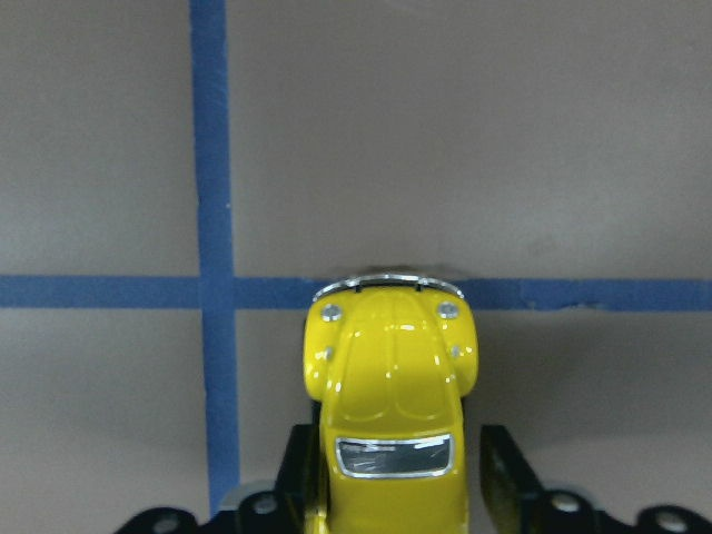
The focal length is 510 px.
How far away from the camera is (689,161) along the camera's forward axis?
160mm

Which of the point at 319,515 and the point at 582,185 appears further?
the point at 582,185

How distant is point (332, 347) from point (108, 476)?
94 mm

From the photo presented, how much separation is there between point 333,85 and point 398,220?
0.146 feet

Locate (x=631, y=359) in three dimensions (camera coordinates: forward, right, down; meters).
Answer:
(0.170, 0.089, 0.031)

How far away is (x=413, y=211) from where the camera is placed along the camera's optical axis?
15.9cm

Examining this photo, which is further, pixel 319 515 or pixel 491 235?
pixel 491 235

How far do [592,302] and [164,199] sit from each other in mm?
138

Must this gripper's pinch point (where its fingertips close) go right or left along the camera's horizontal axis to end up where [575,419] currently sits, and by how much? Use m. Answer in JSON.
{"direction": "right", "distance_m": 0.060}

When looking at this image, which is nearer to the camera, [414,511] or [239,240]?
[414,511]

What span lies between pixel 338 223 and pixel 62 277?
8.7cm

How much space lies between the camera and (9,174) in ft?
0.498

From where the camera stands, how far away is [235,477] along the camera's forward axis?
13.4 cm

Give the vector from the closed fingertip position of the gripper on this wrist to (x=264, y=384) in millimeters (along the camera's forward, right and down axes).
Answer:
(10, -44, -19)

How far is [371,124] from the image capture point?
15.3cm

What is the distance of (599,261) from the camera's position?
164mm

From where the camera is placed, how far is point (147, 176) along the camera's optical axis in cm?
15.3

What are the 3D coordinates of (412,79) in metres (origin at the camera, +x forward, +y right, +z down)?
(0.152, 0.015, -0.055)

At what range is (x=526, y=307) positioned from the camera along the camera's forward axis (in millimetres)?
166

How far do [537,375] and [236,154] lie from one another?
0.120m

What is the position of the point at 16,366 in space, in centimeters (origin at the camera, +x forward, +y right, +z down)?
(16.5, -11.1, 3.2)

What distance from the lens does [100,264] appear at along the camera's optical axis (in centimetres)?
15.8

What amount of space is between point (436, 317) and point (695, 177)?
95 mm

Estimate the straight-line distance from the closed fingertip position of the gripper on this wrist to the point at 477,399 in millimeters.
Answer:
33
